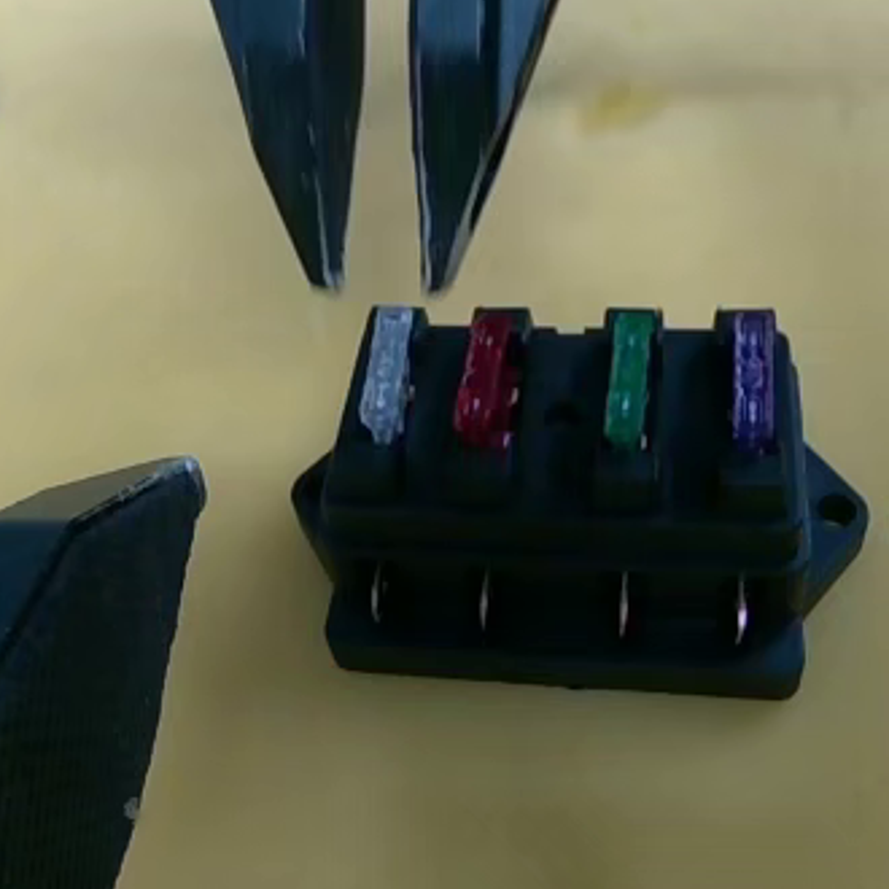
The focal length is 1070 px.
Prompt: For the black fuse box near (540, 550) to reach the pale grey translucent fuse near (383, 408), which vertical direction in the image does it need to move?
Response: up

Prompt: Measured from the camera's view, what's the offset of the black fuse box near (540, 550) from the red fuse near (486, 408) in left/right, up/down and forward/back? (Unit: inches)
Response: right: 0.3 / down: 0.7 / back: 0.0

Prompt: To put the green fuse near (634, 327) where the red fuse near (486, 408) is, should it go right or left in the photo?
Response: left

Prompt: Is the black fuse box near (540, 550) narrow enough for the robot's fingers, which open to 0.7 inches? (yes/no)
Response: no

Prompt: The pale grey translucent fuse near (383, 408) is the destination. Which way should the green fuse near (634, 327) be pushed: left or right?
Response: left

